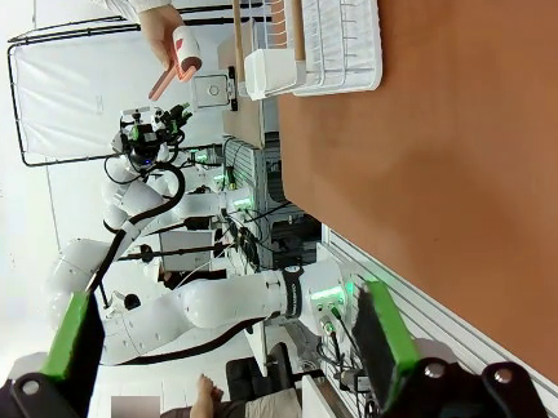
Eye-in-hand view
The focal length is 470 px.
How far from the camera would you say the worktop at column 492, row 120 is (metres)? Round it.
0.4 meters
Estimate the camera's range to the point at column 534, row 327. (in metres) Round it.
0.4 meters
How much depth separates the point at column 534, row 189 from the point at column 246, row 127 (metres)? Round it.
2.2 meters
Estimate the camera's range to the point at column 32, row 258. (in metres) Round it.
3.5 meters
Calculate the distance from the point at column 53, row 189 to the worktop at column 492, row 120. (in metres) Round it.
3.6 meters
Depth of the point at column 20, row 323 from the viewer (metres)? Round it.
3.6 meters
Between the point at column 246, row 127 and the point at column 32, row 258, what's the distance (metres)? Round it.
2.3 meters
